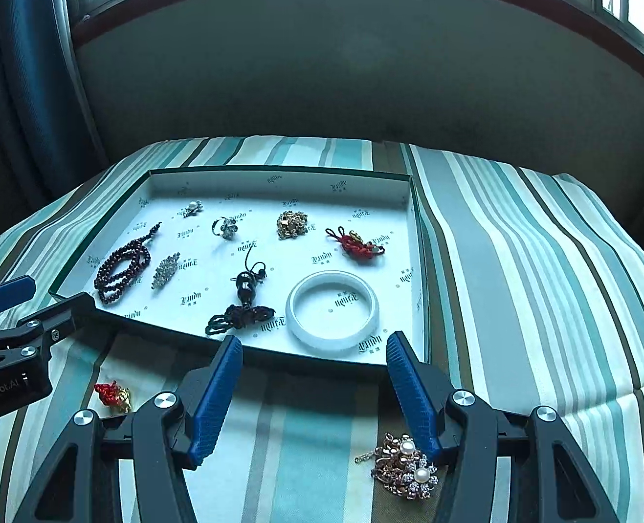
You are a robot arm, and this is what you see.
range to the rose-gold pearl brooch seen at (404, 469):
13.1 centimetres.
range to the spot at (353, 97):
61.7 centimetres.
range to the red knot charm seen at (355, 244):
25.6 centimetres.
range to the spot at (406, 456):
13.7 centimetres.
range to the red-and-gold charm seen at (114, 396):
16.2 centimetres.
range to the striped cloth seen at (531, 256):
25.8 centimetres.
